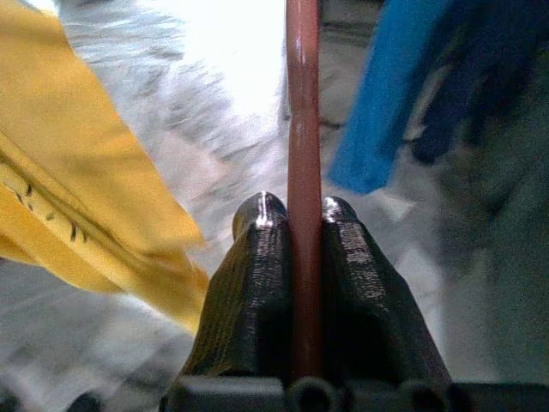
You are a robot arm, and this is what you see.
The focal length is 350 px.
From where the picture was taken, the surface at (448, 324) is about 848 mm away.
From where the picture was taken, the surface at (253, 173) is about 1133 mm away.
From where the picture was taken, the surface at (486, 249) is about 947 mm away.
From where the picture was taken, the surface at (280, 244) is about 72 mm away.
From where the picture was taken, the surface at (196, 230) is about 229 mm away.
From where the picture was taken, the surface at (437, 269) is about 927 mm away.
